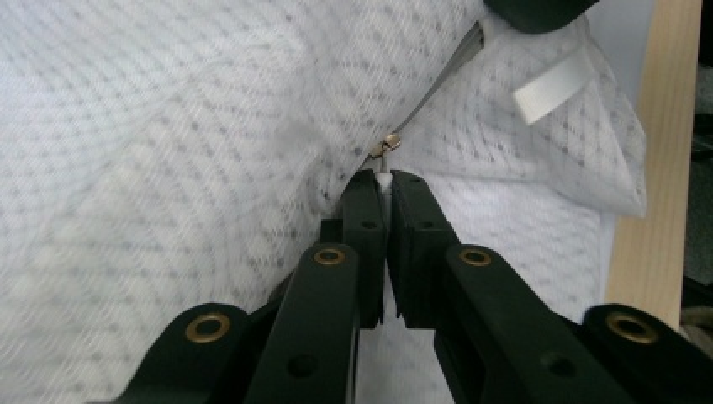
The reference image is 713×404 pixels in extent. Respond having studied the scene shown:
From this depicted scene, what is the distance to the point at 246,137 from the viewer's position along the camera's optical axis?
0.11 meters

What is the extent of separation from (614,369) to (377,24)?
0.308ft

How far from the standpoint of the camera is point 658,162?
16.9 cm

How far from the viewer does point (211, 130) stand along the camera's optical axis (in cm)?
10.7

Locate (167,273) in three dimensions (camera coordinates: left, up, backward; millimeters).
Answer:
(53, -20, -102)

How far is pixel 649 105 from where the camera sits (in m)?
0.18

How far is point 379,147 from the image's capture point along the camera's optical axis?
0.361 ft

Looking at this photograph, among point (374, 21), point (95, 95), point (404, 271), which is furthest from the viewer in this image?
point (95, 95)

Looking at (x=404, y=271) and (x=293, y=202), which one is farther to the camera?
(x=293, y=202)

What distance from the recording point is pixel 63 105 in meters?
0.13

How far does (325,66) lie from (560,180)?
0.295 feet

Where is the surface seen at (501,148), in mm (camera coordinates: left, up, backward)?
(-50, 19, -126)

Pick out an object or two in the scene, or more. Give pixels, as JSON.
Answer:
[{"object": "metal slider", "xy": [385, 150]}]

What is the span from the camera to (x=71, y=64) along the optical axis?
0.13m

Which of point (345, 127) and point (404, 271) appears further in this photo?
point (345, 127)

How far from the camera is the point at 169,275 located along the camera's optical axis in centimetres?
10.2

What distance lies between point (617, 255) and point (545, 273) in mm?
46
